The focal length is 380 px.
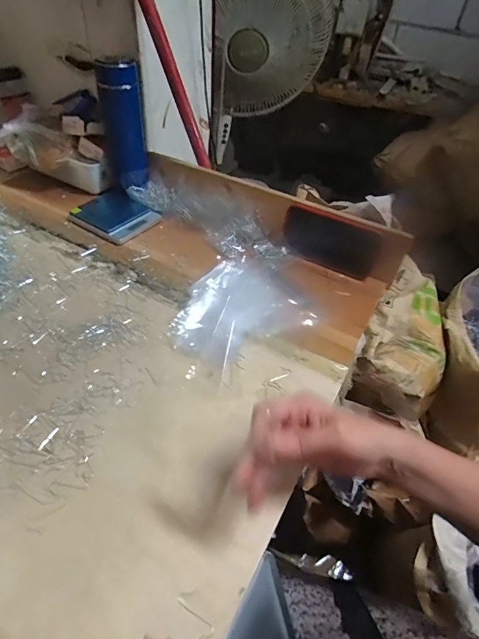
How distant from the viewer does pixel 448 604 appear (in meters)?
0.469

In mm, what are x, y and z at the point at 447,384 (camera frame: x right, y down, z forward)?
(430, 135, 788)

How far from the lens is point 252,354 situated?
1.591ft

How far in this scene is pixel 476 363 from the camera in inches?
27.61

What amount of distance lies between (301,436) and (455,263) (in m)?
1.489

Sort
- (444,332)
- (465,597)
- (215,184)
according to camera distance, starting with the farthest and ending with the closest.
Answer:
(444,332) → (215,184) → (465,597)

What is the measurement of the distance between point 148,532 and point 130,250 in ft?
1.376

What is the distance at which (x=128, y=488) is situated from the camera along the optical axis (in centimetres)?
35.6

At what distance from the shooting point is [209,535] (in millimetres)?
331

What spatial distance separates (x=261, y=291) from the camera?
549mm

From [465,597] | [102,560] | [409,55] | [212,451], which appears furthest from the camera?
[409,55]

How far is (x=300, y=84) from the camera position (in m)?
1.043

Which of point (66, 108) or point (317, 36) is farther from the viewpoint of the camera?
point (317, 36)

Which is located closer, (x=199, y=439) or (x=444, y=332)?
(x=199, y=439)

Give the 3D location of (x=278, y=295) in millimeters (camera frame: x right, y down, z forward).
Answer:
(55, -35, 543)

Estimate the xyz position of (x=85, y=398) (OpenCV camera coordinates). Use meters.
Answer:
(-0.169, 0.087, 0.421)

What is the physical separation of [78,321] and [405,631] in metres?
0.524

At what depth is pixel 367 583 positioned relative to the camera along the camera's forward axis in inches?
30.59

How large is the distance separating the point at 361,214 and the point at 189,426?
2.984ft

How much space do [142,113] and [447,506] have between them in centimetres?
69.6

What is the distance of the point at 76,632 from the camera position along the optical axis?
0.922 feet

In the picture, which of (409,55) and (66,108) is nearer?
(66,108)

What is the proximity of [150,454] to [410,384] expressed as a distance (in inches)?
20.22
